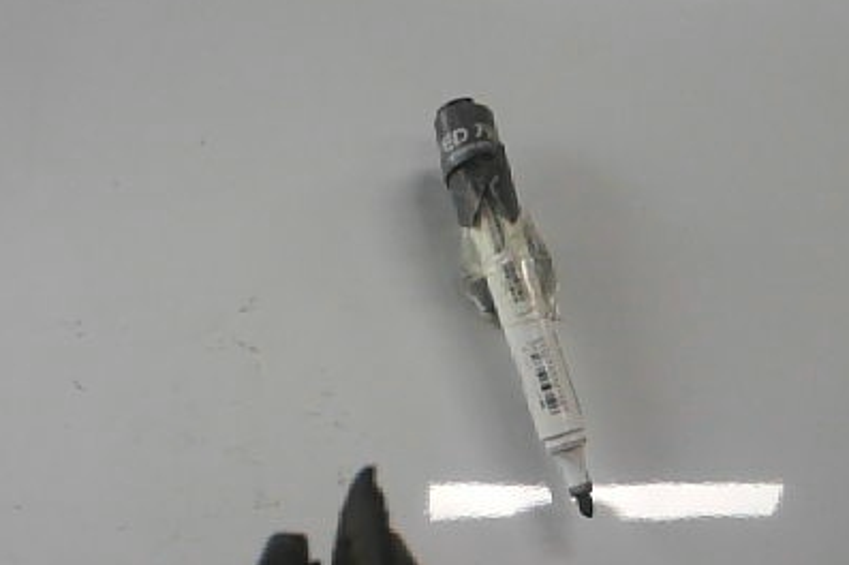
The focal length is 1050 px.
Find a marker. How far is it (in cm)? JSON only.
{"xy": [505, 260], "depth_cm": 32.6}
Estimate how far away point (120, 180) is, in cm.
36.1
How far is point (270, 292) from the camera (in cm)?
35.1
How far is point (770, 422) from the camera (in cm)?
33.6
